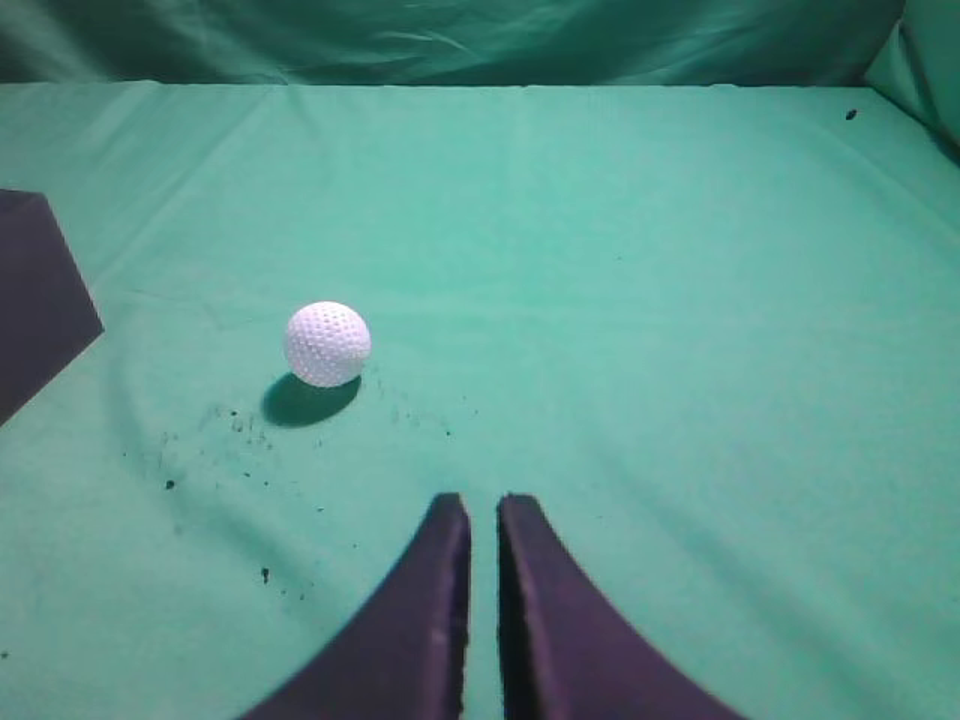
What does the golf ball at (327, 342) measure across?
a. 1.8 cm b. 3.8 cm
b
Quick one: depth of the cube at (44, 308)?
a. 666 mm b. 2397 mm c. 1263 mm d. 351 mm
d
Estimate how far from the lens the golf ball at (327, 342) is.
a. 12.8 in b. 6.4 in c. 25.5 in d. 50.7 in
a
